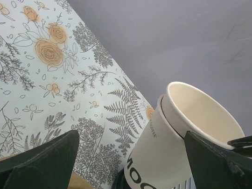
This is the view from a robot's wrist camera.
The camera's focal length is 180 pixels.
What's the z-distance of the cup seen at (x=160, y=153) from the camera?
17.1 centimeters
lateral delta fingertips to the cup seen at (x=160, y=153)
2.7 centimeters to the right
